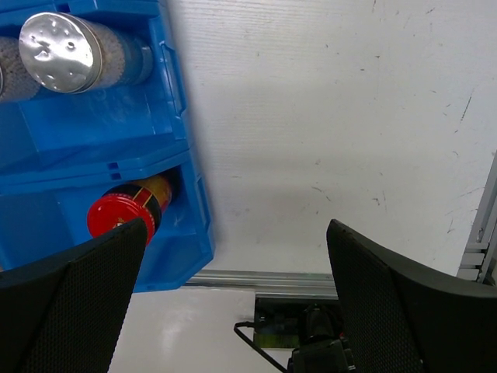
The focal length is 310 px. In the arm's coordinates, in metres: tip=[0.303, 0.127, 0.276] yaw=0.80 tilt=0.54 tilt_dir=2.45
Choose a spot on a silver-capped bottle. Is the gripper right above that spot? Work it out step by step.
Silver-capped bottle: pixel (73, 54)
Going straight down, the gripper lands at: (254, 133)
Gap right in the image ≈ -0.135 m
Gap up in the image ≈ 0.084 m
Image right, in the arm's axes = (cos(yaw), sin(yaw)) = (cos(0.80), sin(0.80)) = (0.697, 0.717)
Image up, in the arm's axes = (-sin(yaw), cos(yaw)) = (-0.717, 0.697)
Move = gap right × image right + gap up × image up = -0.135 × (0.697, 0.717) + 0.084 × (-0.717, 0.697) = (-0.154, -0.038) m
Target = tip + move = (0.303, 0.127) + (-0.154, -0.038) = (0.149, 0.089) m
Length of the move = √((-0.154)² + (-0.038)²) = 0.159 m
Lined up (within 0.02 m)? 0.159 ≥ 0.02, so no
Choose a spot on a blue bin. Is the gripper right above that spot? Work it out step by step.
Blue bin: pixel (71, 147)
Going straight down, the gripper lands at: (254, 133)
Gap right in the image ≈ -0.248 m
Gap up in the image ≈ -0.022 m
Image right, in the arm's axes = (cos(yaw), sin(yaw)) = (cos(0.80), sin(0.80)) = (0.697, 0.717)
Image up, in the arm's axes = (-sin(yaw), cos(yaw)) = (-0.717, 0.697)
Move = gap right × image right + gap up × image up = -0.248 × (0.697, 0.717) + (-0.022) × (-0.717, 0.697) = (-0.157, -0.193) m
Target = tip + move = (0.303, 0.127) + (-0.157, -0.193) = (0.146, -0.066) m
Length of the move = √((-0.157)² + (-0.193)²) = 0.249 m
Lined up (within 0.02 m)? 0.249 ≥ 0.02, so no
